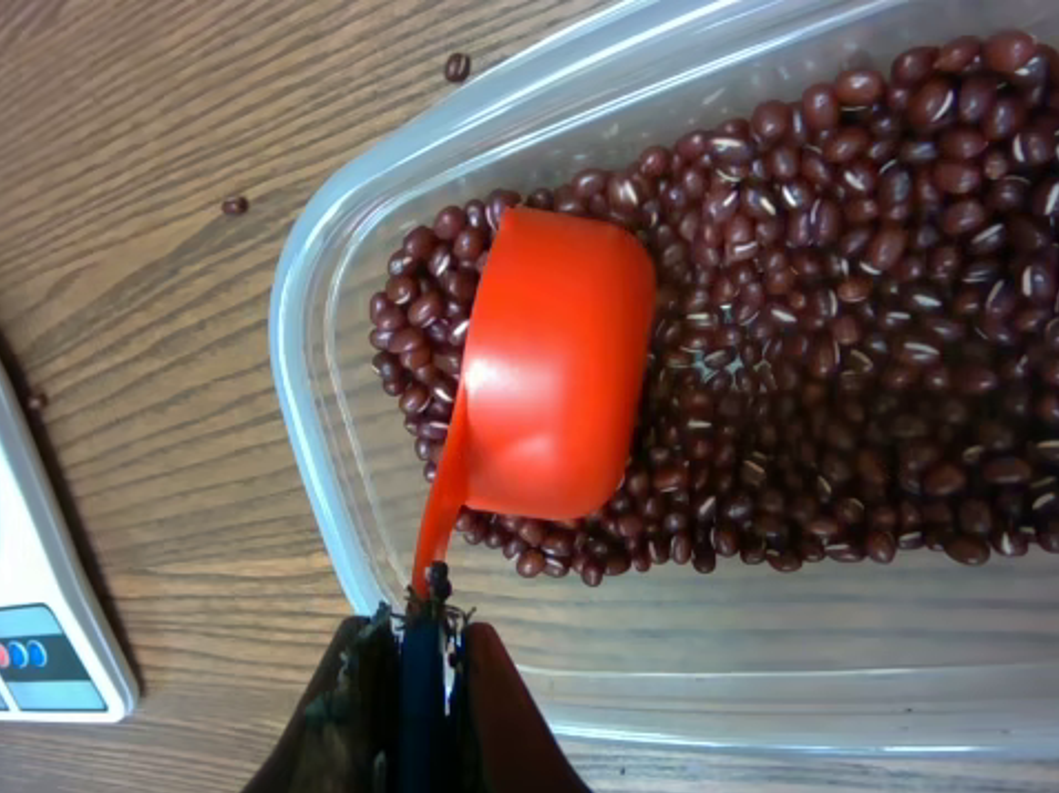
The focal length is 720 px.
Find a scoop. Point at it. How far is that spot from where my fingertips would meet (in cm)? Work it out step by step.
Where the fingertips would meet: at (440, 659), depth ≈ 9.5 cm
Scoop: at (532, 461), depth ≈ 13.1 cm
Ahead = object depth - fingertip depth = 13.1 - 9.5 = 3.6 cm
Right of the fingertips ≈ 1.7 cm
Down from the fingertips ≈ -2.3 cm
Straight-line distance = √(ahead² + right² + down²) = √(3.6² + 1.7² + (-2.3)²) = 4.6 cm
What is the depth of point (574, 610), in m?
0.210
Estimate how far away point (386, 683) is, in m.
0.075
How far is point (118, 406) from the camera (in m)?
0.271
